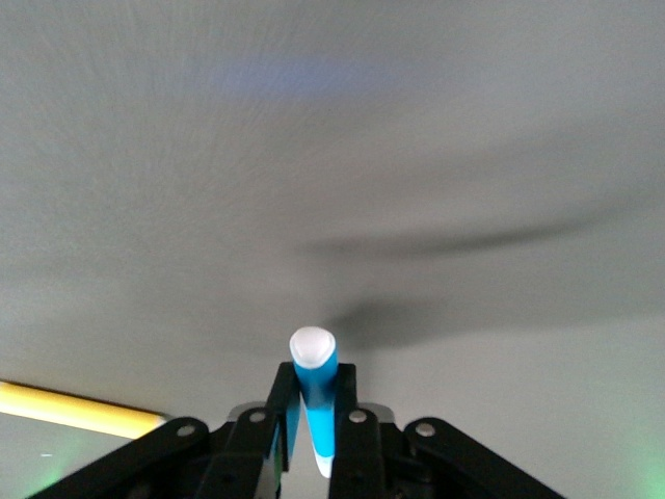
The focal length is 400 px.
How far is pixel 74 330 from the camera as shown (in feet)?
0.612

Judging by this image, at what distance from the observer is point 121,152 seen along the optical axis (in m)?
0.116

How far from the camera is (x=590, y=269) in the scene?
0.133 m

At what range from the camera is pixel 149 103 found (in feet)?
0.345

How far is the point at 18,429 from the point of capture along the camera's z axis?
0.285m

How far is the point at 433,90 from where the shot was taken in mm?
97

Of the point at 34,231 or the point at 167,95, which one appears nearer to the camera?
the point at 167,95

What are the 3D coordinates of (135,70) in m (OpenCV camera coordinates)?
(-0.050, -0.045, 0.099)

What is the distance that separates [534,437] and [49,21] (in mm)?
271

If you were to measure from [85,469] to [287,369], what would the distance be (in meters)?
0.071

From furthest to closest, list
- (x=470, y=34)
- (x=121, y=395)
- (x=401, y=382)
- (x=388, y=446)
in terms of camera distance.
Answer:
(x=121, y=395)
(x=401, y=382)
(x=388, y=446)
(x=470, y=34)

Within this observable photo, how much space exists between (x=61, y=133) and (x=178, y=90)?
0.040m

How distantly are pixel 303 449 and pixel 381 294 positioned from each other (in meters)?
0.161

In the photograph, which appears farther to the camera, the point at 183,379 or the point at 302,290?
the point at 183,379

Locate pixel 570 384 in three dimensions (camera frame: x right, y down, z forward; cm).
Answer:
(10.8, 6.1, 18.2)

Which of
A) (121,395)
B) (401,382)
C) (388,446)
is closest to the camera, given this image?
(388,446)

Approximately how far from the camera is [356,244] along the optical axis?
13.4 centimetres

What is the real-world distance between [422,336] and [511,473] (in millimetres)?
75

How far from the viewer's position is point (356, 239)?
13.2 centimetres

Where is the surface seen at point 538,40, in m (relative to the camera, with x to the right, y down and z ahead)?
(0.045, -0.046, 0.087)

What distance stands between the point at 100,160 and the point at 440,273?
0.374 feet

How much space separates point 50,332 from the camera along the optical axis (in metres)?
0.189

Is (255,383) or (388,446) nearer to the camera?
(388,446)
